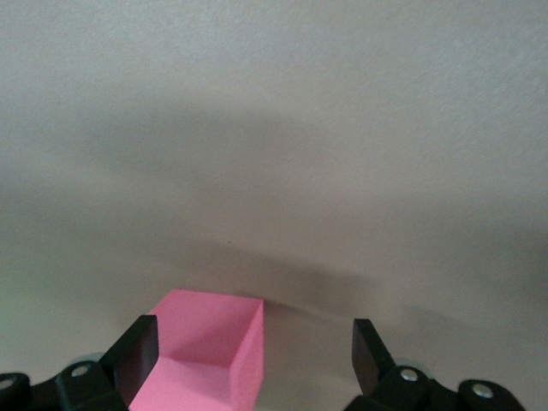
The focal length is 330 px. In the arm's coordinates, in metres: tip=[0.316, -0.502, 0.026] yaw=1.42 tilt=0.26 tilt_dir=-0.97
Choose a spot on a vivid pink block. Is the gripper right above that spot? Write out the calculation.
Vivid pink block: at (205, 342)
Where the gripper would land: (270, 299)
Error right in the image ≈ -0.023 m
Error up in the image ≈ -0.001 m
Image right, in the arm's axes = (cos(yaw), sin(yaw)) = (cos(1.42), sin(1.42)) = (0.150, 0.989)
Image up, in the arm's axes = (-sin(yaw), cos(yaw)) = (-0.989, 0.150)
Move = error right × image right + error up × image up = -0.023 × (0.150, 0.989) + (-0.001) × (-0.989, 0.150) = (-0.002, -0.023) m
Goal = tip + move = (0.316, -0.502) + (-0.002, -0.023) = (0.314, -0.525) m
Distance to move = √((-0.002)² + (-0.023)²) = 0.023 m
Lined up (within 0.02 m)? 0.023 ≥ 0.02, so no
